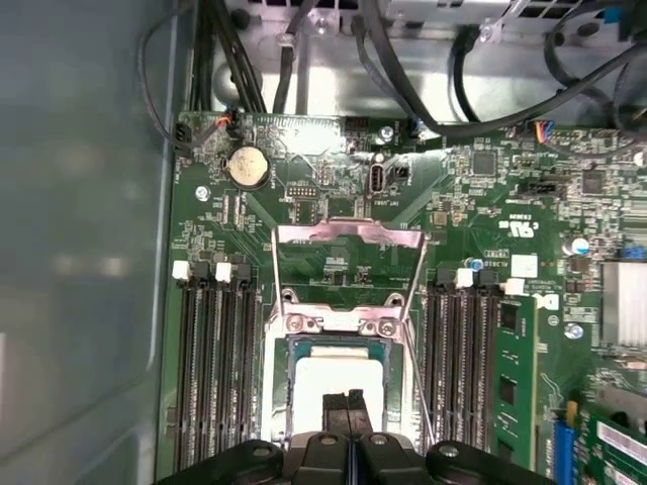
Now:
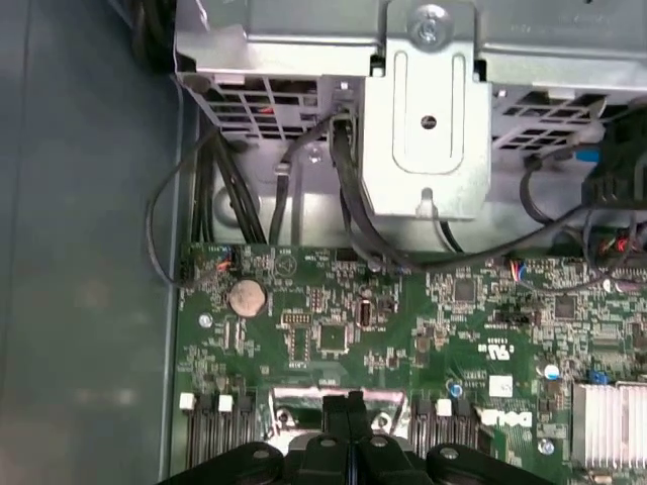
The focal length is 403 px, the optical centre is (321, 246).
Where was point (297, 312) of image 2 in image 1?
[303, 185]
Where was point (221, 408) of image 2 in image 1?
[219, 277]
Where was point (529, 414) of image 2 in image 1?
[555, 297]
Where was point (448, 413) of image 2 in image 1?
[468, 284]
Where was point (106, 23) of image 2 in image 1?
out of view
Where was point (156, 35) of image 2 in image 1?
out of view
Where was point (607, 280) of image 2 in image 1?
[638, 154]
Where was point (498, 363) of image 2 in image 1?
[521, 240]
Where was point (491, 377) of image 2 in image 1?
[514, 256]
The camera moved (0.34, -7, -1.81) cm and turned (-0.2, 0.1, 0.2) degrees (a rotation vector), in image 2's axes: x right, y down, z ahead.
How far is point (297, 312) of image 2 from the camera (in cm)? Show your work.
Same point in image 1: (303, 185)
Lens distortion: small
With the camera's turn undone = (303, 185) rotated by (0.2, -0.1, -0.2) degrees = (302, 184)
Disparity in y = 184 - 312 = -128 px
Pixels from centre = 184 - 246 = -62 px
Depth = (focal length * move down - pixels from centre * move ahead) / disparity = (403 * (-7) - (-62) * (-1.81)) / (-128) = (-2821 - 112.22) / (-128) = -2933.22 / (-128) = 22.9 cm
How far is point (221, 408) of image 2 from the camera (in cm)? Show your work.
Same point in image 1: (219, 277)
Lens distortion: small
With the camera's turn undone = (219, 277) rotated by (0.2, -0.1, -0.2) degrees = (218, 276)
Disparity in y = 276 - 408 = -132 px
Pixels from centre = 276 - 246 = 30 px
Depth = (focal length * move down - pixels from centre * move ahead) / disparity = (403 * (-7) - 30 * (-1.81)) / (-132) = (-2821 - (-54.3)) / (-132) = -2766.7 / (-132) = 21.0 cm
